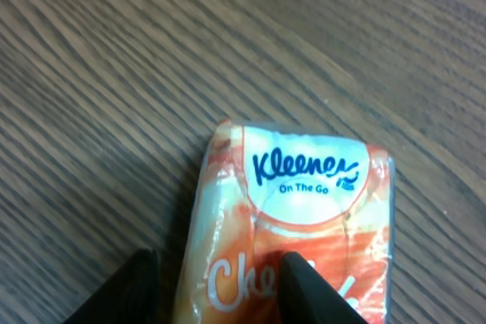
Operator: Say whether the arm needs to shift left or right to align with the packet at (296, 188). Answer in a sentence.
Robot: To reach the packet, the hand has to go right.
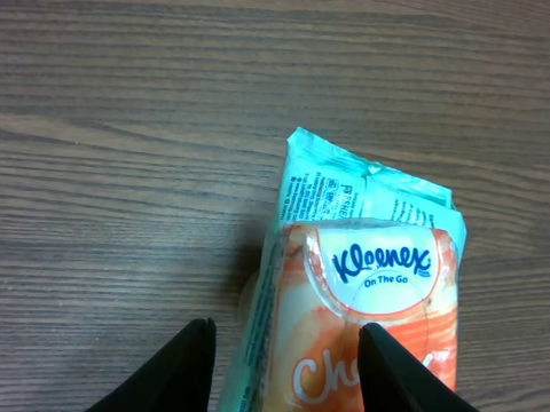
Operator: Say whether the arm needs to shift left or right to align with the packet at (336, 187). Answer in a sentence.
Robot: To reach the packet at (336, 187), the hand has to go right.
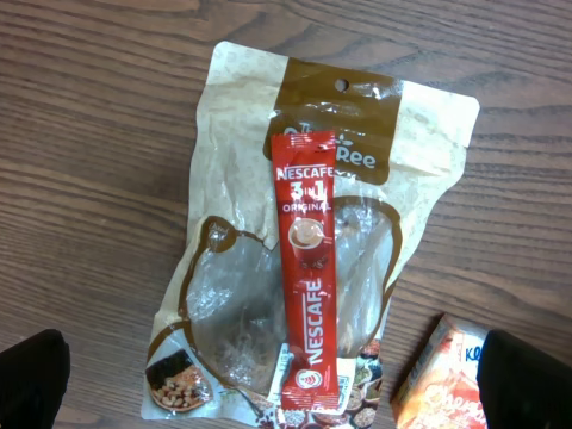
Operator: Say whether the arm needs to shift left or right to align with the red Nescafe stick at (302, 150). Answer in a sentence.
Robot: To reach the red Nescafe stick, the hand has to go right.
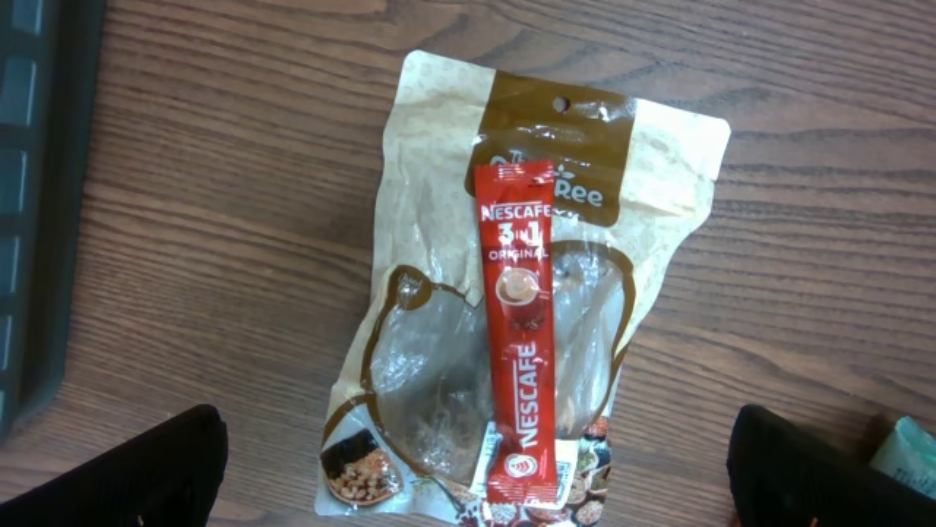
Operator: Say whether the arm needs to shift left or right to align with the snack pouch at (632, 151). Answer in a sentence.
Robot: To reach the snack pouch at (632, 151), the hand has to go right.
